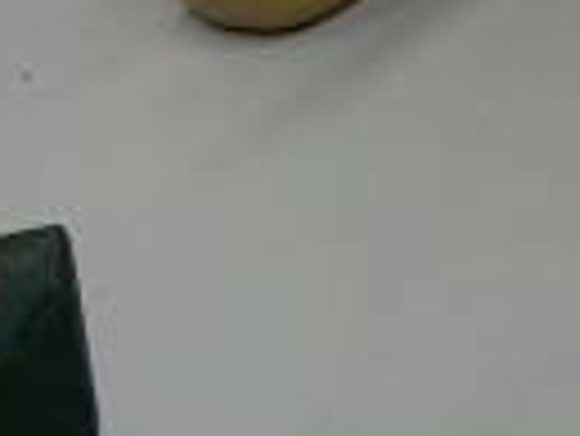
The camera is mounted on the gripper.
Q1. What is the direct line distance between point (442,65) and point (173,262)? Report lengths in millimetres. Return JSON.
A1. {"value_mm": 97}

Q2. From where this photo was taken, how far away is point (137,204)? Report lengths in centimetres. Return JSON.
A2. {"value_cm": 25.6}

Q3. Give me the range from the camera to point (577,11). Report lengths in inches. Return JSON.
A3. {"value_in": 11.0}

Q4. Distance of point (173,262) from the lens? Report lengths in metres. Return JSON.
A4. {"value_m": 0.233}

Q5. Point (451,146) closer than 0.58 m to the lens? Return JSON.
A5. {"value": true}

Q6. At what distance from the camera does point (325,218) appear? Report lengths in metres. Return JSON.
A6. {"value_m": 0.232}

